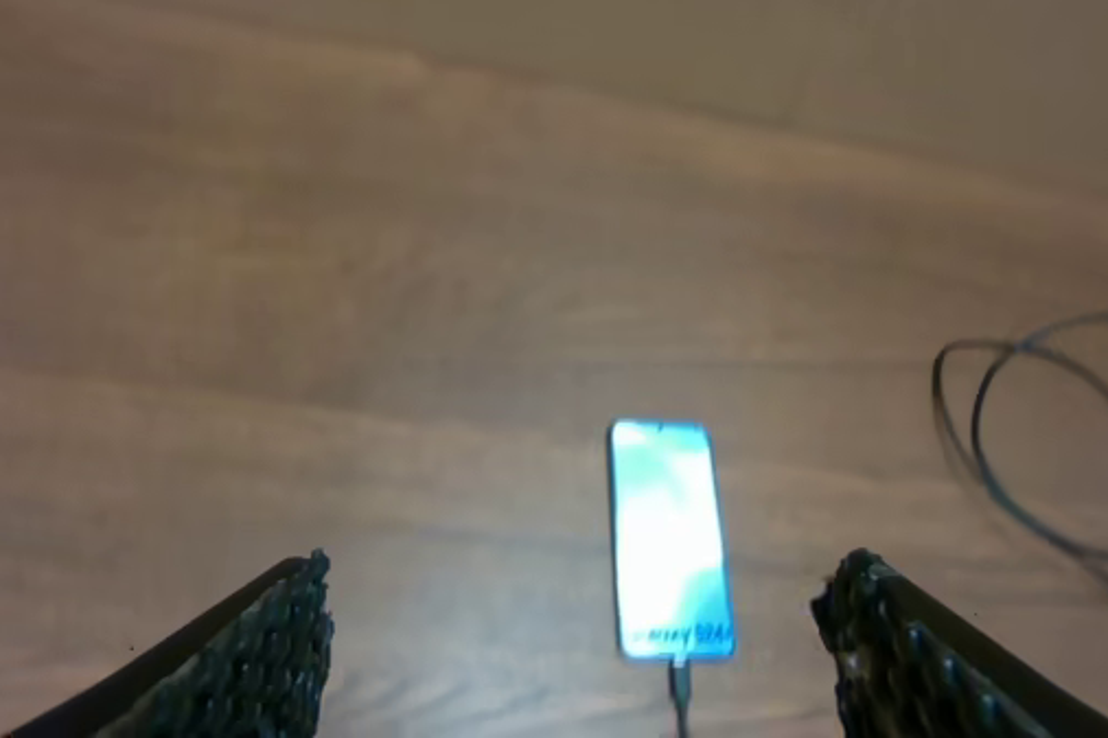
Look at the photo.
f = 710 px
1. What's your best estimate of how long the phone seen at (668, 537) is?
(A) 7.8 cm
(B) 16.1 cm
(B) 16.1 cm
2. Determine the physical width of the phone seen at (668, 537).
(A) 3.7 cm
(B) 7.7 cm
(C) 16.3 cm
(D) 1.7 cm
(B) 7.7 cm
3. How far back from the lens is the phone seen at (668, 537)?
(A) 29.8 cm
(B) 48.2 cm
(B) 48.2 cm
